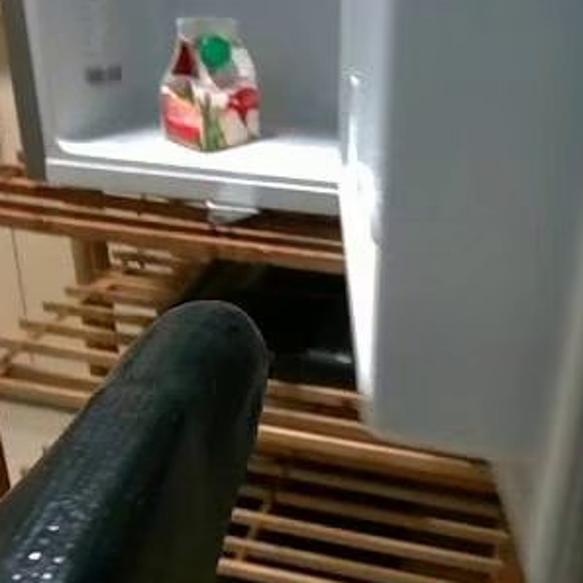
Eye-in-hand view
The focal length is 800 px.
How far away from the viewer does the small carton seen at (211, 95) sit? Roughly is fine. ~71 cm
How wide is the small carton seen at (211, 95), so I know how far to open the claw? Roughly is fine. ~9 cm
